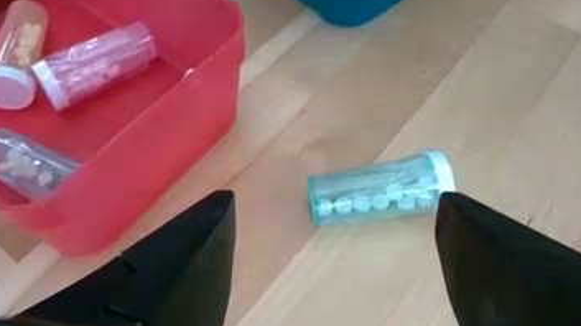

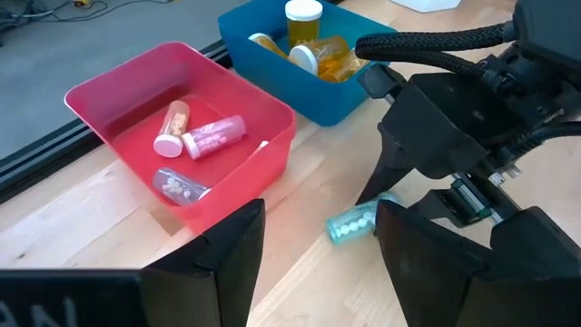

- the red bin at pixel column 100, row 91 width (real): 19 cm
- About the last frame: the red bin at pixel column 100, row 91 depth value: 28 cm
